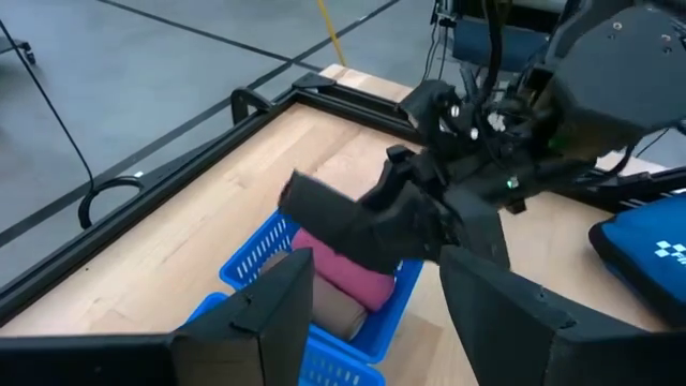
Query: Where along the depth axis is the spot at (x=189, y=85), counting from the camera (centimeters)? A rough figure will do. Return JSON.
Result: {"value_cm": 228}
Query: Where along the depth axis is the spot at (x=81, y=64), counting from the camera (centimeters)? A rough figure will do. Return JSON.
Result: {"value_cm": 235}
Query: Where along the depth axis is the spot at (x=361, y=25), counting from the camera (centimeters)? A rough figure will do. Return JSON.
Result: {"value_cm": 331}
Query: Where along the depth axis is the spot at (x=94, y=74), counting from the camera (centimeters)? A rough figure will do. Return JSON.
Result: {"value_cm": 229}
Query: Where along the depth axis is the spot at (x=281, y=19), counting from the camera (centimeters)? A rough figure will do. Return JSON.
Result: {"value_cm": 323}
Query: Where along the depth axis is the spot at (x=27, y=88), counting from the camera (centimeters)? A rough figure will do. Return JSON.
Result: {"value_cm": 210}
